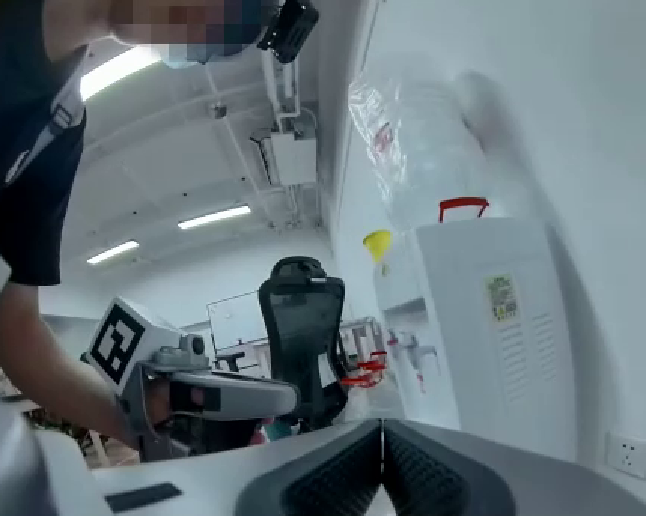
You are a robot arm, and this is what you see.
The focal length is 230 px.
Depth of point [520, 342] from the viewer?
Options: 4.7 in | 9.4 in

9.4 in

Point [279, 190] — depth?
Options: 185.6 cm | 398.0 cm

398.0 cm

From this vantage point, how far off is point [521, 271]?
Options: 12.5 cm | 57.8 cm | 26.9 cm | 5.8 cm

26.9 cm

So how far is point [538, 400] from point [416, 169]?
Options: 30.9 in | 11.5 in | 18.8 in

18.8 in

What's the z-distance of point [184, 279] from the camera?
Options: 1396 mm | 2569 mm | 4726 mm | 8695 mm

4726 mm

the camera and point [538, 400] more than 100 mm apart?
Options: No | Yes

Yes

